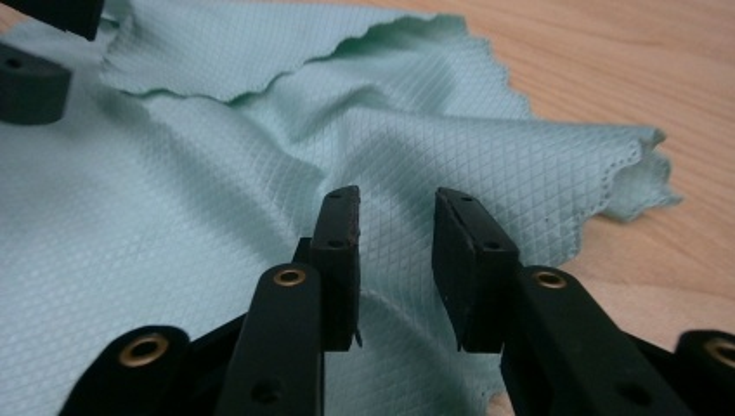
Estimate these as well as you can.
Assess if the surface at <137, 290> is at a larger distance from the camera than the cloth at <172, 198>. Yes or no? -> no
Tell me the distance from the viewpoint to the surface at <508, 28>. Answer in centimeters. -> roughly 16.7 centimeters
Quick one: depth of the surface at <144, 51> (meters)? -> roughly 0.153 meters
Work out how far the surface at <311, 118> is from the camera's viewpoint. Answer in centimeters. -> roughly 12.5 centimeters
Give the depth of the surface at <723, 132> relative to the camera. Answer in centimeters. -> roughly 13.5 centimeters
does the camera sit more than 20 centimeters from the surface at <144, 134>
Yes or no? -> no
